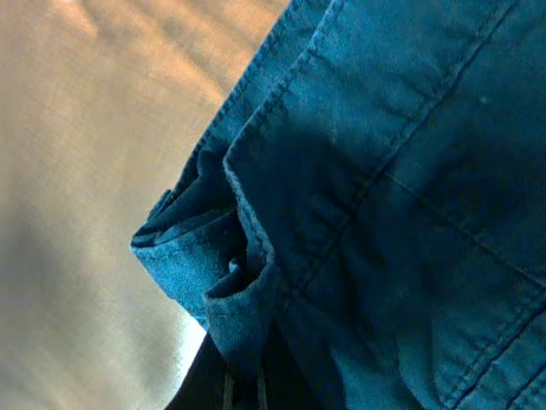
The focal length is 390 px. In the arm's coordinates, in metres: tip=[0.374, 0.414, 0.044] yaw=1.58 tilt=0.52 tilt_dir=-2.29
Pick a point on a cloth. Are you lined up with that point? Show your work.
Cloth: pixel (388, 220)
Where the gripper would land: (286, 306)
Offset right in the picture: about 0.030 m
Offset up in the picture: about 0.030 m
Picture right, in the arm's axes = (cos(yaw), sin(yaw)) = (cos(1.58), sin(1.58)) = (-0.009, 1.000)
Picture up, in the arm's axes = (-sin(yaw), cos(yaw)) = (-1.000, -0.009)
Move = offset right * picture right + offset up * picture up = 0.030 * (-0.009, 1.000) + 0.030 * (-1.000, -0.009) = (-0.030, 0.030) m
Goal = tip + move = (0.374, 0.414) + (-0.030, 0.030) = (0.344, 0.444) m
Length of the move = sqrt((-0.030)^2 + 0.030^2) = 0.042 m
Lined up (within 0.02 m)? 0.042 >= 0.02, so no
